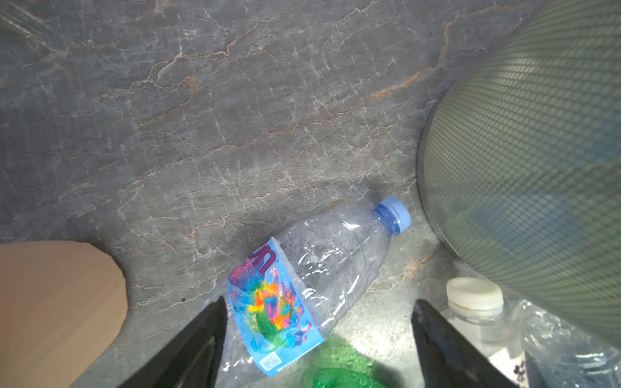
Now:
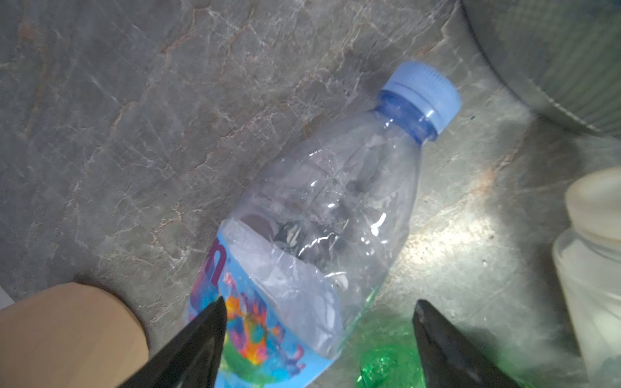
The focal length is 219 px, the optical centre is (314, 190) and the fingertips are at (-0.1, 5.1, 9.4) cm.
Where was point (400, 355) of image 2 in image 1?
[345, 376]
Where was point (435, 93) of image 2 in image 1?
[402, 214]
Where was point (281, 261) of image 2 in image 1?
[311, 270]
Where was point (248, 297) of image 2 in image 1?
[285, 286]
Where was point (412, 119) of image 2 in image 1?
[391, 221]
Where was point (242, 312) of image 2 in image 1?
[279, 294]
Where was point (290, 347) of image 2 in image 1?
[304, 322]
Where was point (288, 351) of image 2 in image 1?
[302, 325]
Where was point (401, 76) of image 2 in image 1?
[390, 201]
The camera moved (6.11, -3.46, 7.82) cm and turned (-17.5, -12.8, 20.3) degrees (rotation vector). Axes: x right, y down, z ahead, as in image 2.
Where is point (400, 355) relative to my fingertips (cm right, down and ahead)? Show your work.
In image 1: (345, 376)
Lens distortion: small
Without the rotation = (345, 376) rotated by (17.5, 12.8, -20.3) degrees = (434, 266)
Shift in y = 266 − 355 = -89 px
Pixels from centre = 266 − 190 = 76 px
Depth = (focal length × move down − pixels from centre × move ahead) / shift = (219 × (-3.46) − 76 × 7.82) / (-89) = (-757.74 − 594.32) / (-89) = -1352.06 / (-89) = 15.2 cm
Right of the camera ≈ 6.0 cm
Down from the camera ≈ 10.7 cm
From the fingertips = (right, down, depth) − fingertips = (6.0, 10.7, 15.2) − (-0.1, 5.1, 9.4) = (6.1, 5.6, 5.8) cm
If I closed now, would that point be between the fingertips? no
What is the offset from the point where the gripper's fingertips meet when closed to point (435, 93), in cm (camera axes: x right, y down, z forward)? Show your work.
In image 1: (402, 214)
Lens distortion: small
Without the rotation = (402, 214) rotated by (17.5, 12.8, -20.3) degrees = (460, 98)
Shift in x = 460 − 435 = 25 px
Pixels from centre = 460 − 314 = 146 px
Depth = (focal length × move right − pixels from centre × move ahead) / shift = (219 × 6.11 − 146 × 7.82) / 25 = (1338.09 − 1141.72) / 25 = 196.37 / 25 = 7.9 cm
Right of the camera ≈ 4.3 cm
Down from the camera ≈ -3.3 cm
From the fingertips = (right, down, depth) − fingertips = (4.3, -3.3, 7.9) − (-0.1, 5.1, 9.4) = (4.4, -8.4, -1.5) cm
If I closed now, would that point be between the fingertips? no
